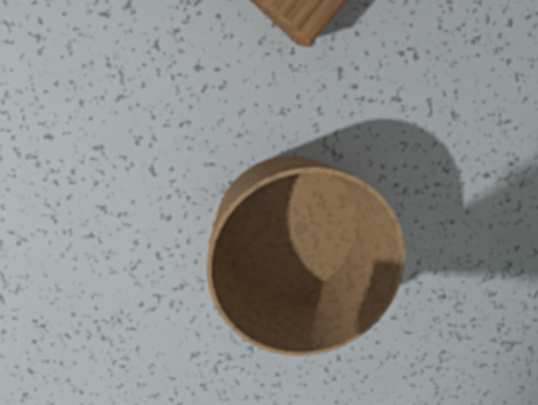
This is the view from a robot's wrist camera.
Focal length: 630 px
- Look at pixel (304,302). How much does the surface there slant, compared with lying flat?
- 83°
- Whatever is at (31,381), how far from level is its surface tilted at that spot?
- 0°
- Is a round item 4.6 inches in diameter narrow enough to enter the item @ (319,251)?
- nope
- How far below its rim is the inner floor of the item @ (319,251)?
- 1.5 inches
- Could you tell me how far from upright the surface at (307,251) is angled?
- 90°
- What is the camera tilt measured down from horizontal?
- 73°
